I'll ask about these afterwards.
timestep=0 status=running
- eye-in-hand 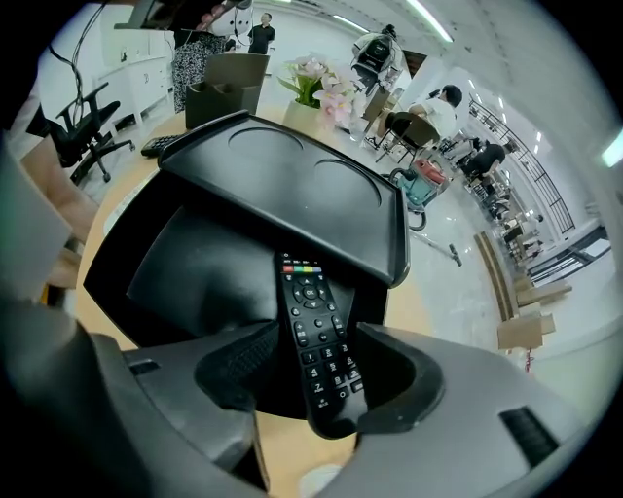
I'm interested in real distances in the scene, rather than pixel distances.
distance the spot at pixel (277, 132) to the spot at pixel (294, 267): 17 cm
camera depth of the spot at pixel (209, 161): 10 cm
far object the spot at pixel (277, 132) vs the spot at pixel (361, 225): the spot at pixel (277, 132)
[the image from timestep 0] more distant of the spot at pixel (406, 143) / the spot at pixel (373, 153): the spot at pixel (373, 153)
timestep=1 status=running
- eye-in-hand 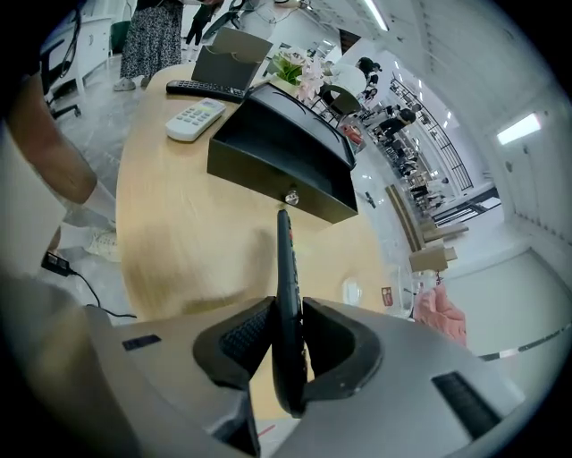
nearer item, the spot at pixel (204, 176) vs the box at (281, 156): the spot at pixel (204, 176)
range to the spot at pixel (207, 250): 13 cm
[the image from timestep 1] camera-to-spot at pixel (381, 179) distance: 273 cm
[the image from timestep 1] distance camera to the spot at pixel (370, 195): 179 cm
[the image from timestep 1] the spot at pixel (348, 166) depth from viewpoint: 25 cm
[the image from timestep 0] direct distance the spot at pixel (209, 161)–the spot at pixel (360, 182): 15 cm
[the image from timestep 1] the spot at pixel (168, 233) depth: 11 cm
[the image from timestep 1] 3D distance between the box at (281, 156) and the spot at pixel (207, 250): 21 cm
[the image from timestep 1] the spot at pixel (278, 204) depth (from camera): 20 cm
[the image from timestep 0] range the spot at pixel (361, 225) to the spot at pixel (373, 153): 194 cm
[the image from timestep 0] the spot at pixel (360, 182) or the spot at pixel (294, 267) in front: the spot at pixel (294, 267)
